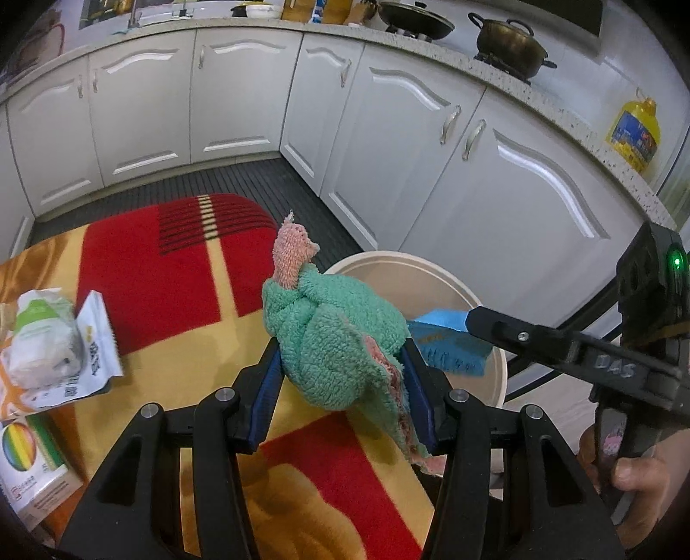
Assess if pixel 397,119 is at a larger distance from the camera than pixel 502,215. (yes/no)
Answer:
Yes.
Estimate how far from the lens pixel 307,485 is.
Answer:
11.6 cm.
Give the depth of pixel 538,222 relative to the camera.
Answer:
41.7 cm.
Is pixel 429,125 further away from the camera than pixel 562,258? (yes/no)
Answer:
Yes.
